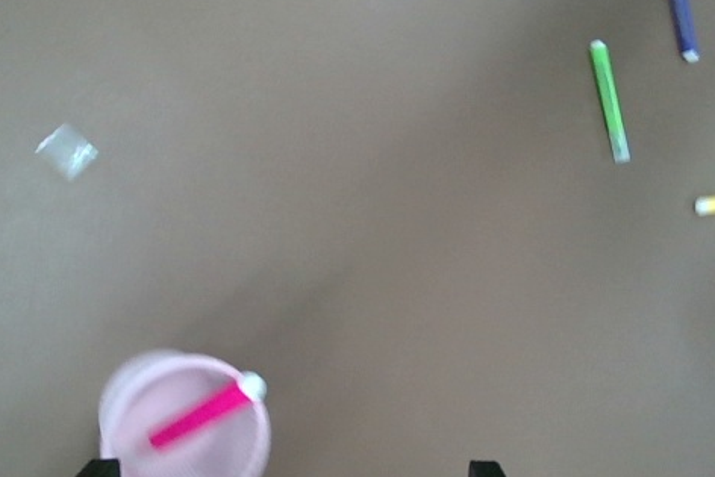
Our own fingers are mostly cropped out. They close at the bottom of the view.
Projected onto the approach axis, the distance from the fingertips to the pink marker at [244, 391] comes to 0.164 m.
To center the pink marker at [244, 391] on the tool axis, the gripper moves 0.041 m left and 0.032 m down.
